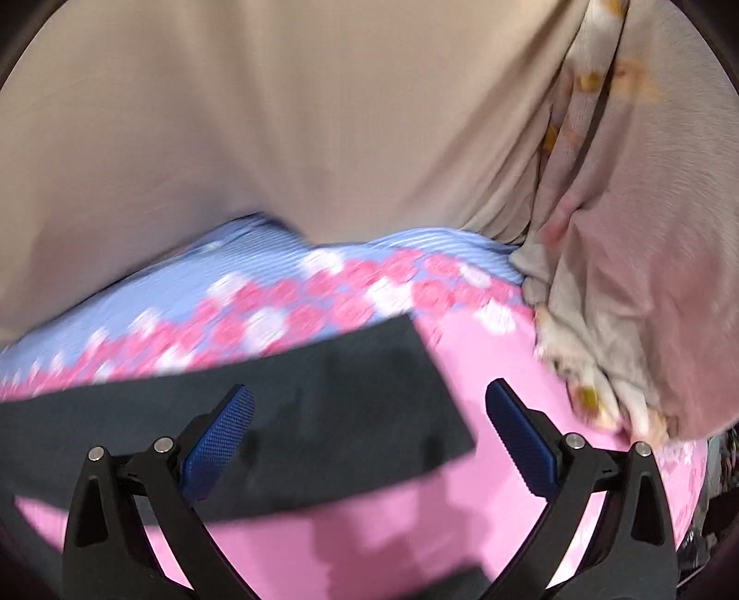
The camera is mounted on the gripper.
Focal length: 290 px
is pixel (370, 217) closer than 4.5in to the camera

No

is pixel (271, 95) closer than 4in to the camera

No

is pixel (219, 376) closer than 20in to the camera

Yes

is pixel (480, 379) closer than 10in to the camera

Yes

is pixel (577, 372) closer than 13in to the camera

Yes

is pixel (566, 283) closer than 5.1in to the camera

No

